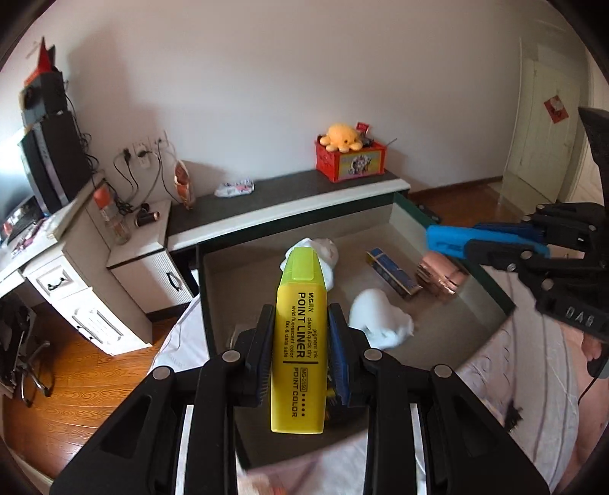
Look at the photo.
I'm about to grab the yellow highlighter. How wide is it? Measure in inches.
0.9 inches.

